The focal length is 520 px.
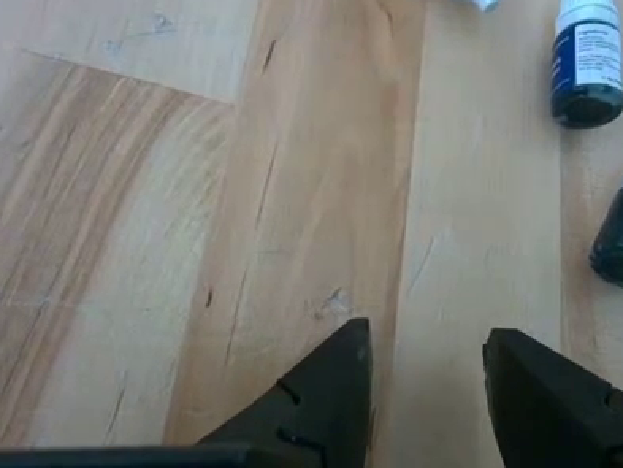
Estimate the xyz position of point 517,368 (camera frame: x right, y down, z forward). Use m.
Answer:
(0.034, 0.022, 0.080)

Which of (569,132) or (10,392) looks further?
(569,132)

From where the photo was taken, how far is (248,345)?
106mm

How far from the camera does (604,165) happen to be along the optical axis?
137 mm

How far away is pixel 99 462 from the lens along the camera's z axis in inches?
1.43

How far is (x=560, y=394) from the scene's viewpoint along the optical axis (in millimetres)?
68

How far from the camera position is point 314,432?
60 millimetres

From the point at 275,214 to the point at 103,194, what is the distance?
0.034 metres

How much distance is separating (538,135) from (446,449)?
0.086 metres

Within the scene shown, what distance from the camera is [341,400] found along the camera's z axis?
6.9 centimetres

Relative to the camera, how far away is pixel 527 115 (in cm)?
13.6

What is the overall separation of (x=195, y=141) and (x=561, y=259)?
9.4 centimetres

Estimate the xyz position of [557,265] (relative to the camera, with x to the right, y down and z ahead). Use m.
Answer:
(0.063, 0.008, 0.125)

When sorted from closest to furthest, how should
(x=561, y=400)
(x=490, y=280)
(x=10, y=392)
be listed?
(x=561, y=400)
(x=10, y=392)
(x=490, y=280)

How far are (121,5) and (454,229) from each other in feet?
0.298

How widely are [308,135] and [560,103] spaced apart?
0.225 feet

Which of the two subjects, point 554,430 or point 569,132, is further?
point 569,132

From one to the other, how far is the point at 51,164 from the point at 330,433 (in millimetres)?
81

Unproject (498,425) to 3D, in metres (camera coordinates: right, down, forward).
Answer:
(0.034, 0.035, 0.090)

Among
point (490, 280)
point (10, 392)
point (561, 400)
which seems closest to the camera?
point (561, 400)

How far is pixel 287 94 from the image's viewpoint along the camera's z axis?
12.4cm

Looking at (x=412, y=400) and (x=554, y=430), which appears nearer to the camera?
(x=554, y=430)

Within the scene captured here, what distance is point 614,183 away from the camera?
0.446 feet
